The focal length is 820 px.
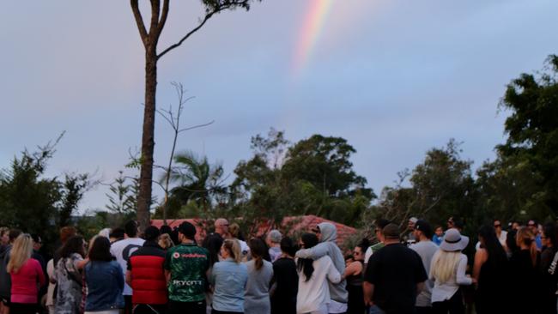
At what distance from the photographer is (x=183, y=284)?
389 inches

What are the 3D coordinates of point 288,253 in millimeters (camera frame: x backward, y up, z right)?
(-11250, -1329, 124)

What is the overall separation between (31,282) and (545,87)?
3915cm

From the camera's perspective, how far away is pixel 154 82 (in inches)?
648

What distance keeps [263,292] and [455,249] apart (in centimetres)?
260

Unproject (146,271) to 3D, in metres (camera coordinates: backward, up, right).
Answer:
(-10.16, -1.42, -1.65)

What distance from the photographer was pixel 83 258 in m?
10.9

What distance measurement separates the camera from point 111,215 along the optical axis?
21000mm

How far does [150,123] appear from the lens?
16.3 m

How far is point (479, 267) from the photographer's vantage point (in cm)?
1038

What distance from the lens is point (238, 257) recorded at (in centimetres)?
1032

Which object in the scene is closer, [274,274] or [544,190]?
[274,274]

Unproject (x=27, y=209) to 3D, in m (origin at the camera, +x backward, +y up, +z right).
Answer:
(-18.41, -1.19, -5.67)

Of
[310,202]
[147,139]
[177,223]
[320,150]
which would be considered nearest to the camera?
[147,139]

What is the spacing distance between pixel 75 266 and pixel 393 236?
4.28 metres

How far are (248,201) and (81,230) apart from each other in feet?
15.3

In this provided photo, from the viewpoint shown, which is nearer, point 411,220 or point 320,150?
point 411,220

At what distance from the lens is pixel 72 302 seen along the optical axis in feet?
34.9

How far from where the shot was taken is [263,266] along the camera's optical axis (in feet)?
35.6

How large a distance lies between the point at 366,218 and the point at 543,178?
2033 cm

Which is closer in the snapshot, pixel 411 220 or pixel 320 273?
pixel 320 273

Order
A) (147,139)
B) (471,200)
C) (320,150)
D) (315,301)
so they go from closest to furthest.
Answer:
(315,301), (147,139), (471,200), (320,150)

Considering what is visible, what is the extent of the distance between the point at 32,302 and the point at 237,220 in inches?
396
